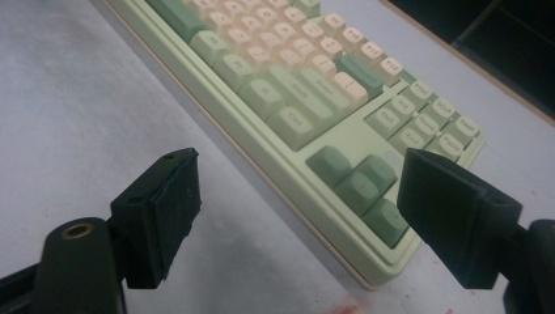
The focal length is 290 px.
In terms of distance from the camera, by what margin does pixel [458, 15] exceed pixel [255, 144]? Measure in cm. Round it. 122 centimetres.
Say which is more distant from the camera: pixel [376, 246] or pixel [520, 75]. Pixel [520, 75].
depth from camera for pixel [329, 191]
Measure in cm. Round it. 14 centimetres.
At what distance from the camera does pixel [149, 301] appear? Measure in cm. Round it. 11 centimetres.
